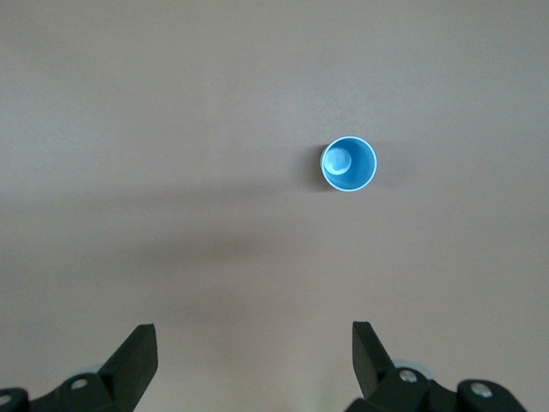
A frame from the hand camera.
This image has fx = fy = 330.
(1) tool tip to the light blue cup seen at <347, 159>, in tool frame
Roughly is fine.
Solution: Shift 136 mm to the right, 94 mm up and 417 mm forward.
